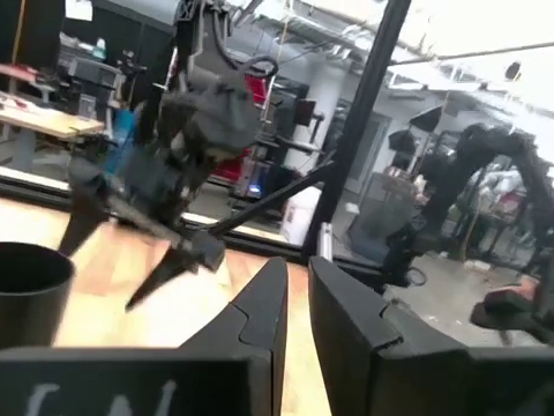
Query: Report the depth value at the spot at pixel (221, 125).
Result: 33.8 centimetres
Query: Which is at less depth: the spot at pixel (85, 149) or the spot at pixel (42, 243)?
Result: the spot at pixel (42, 243)
Query: is the spot at pixel (252, 299) behind the spot at pixel (426, 95) depth-wise
Result: no
Query: What's the as-the-crow-flies distance from the spot at pixel (252, 299) to the spot at pixel (469, 21)?
Result: 513.3 centimetres
